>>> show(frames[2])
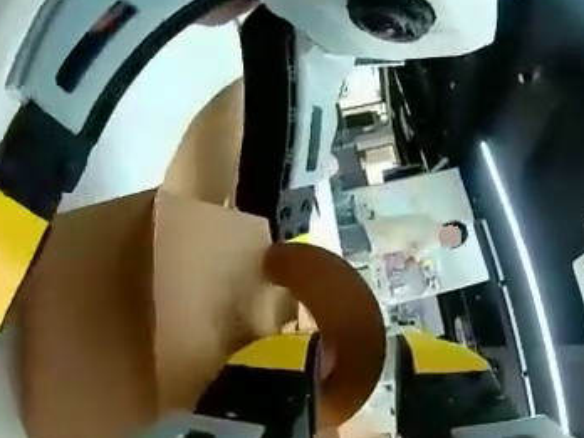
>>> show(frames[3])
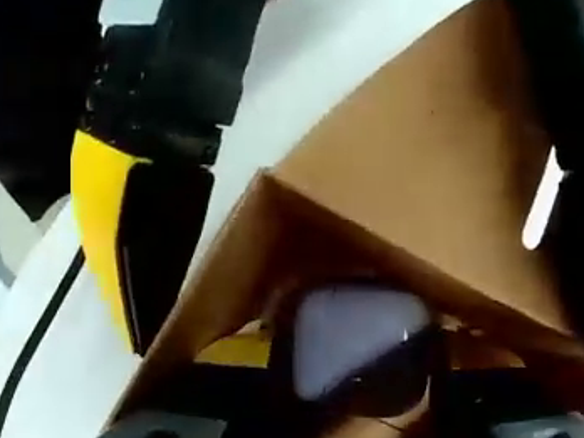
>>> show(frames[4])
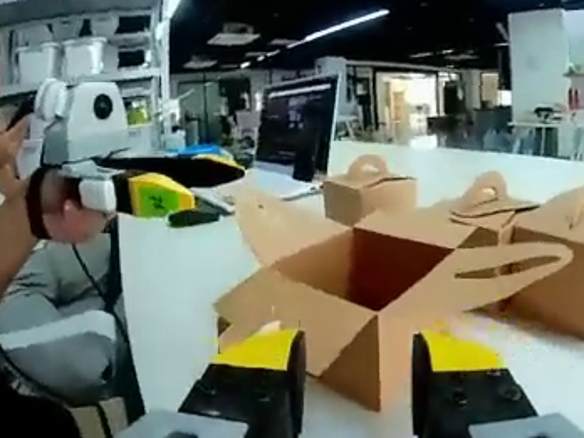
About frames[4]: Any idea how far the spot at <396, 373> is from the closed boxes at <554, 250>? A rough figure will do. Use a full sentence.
The Euclidean distance from the spot at <396, 373> to the closed boxes at <554, 250> measures 0.12 meters.
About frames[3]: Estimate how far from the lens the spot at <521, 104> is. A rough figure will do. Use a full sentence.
From the lens, the spot at <521, 104> is about 0.05 meters away.
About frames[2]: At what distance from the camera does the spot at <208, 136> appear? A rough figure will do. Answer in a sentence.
The camera's distance to the spot at <208, 136> comes out to 0.14 meters.
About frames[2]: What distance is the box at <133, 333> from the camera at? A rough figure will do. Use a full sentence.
The z-distance from the camera to the box at <133, 333> is 0.10 meters.
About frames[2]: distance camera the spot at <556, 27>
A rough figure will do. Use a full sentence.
The photo places the spot at <556, 27> at a depth of 1.84 meters.
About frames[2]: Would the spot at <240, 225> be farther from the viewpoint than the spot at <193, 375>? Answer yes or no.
yes
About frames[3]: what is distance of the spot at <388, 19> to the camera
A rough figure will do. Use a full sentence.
From where the picture was taken, the spot at <388, 19> is about 0.16 meters away.
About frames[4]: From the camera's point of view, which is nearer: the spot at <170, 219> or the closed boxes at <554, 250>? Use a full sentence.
In the comparison between the spot at <170, 219> and the closed boxes at <554, 250>, the closer to the camera is the closed boxes at <554, 250>.
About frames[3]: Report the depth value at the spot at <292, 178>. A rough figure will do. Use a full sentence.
The distance between the lens and the spot at <292, 178> is 0.06 meters.
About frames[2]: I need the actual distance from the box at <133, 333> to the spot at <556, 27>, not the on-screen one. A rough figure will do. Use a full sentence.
Measured in 3D, the distance from the box at <133, 333> to the spot at <556, 27> is 3.09 meters.
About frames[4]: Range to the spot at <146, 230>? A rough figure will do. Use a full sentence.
The spot at <146, 230> appears at a camera distance of 0.61 meters.
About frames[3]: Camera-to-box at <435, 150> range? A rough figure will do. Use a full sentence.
Measured from the camera, the box at <435, 150> is 0.05 meters away.
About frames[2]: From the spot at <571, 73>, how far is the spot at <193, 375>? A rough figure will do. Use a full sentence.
The distance separating the spot at <571, 73> and the spot at <193, 375> is roughly 2.98 meters.
